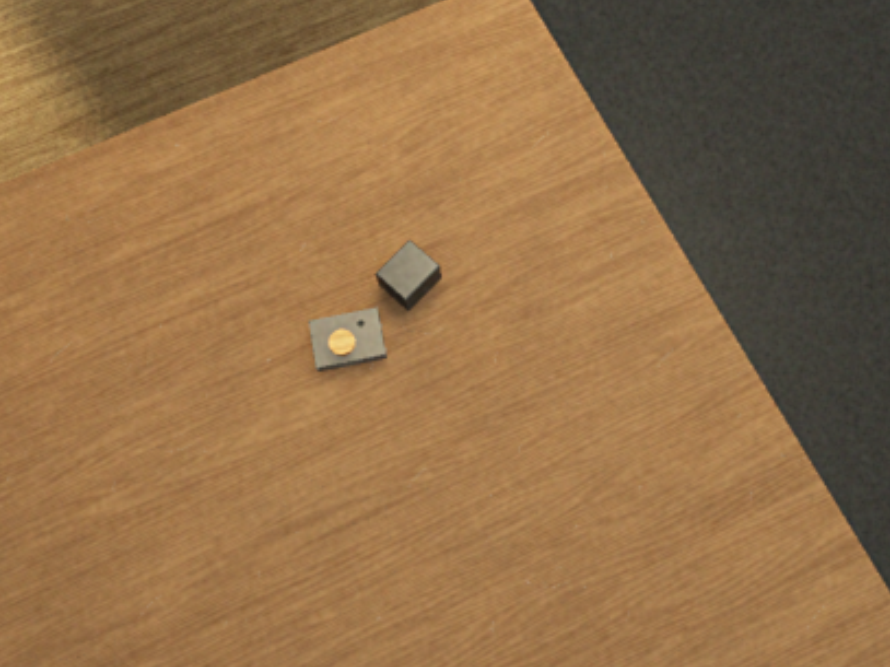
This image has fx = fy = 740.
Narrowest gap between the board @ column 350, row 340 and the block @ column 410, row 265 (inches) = 0.7
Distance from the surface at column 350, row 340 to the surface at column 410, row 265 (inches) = 3.2
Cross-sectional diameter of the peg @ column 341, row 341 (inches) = 0.9
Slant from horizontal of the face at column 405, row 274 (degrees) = 0
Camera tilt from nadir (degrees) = 18
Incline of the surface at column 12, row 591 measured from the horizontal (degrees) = 0
